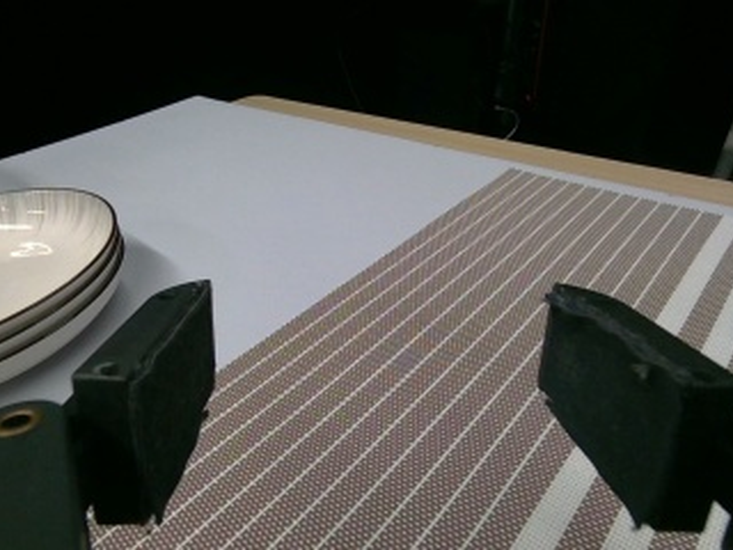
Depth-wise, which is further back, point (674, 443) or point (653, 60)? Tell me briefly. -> I think point (653, 60).
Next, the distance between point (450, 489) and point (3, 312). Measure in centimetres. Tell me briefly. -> Close to 26.8 cm.
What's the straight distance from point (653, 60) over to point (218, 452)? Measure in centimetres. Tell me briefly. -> It comes to 141.2 cm.
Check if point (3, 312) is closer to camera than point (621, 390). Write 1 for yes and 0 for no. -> 0
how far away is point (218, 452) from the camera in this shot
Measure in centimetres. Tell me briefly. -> Around 20.9 cm.
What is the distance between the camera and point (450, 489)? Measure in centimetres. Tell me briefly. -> Looks like 19.2 cm.
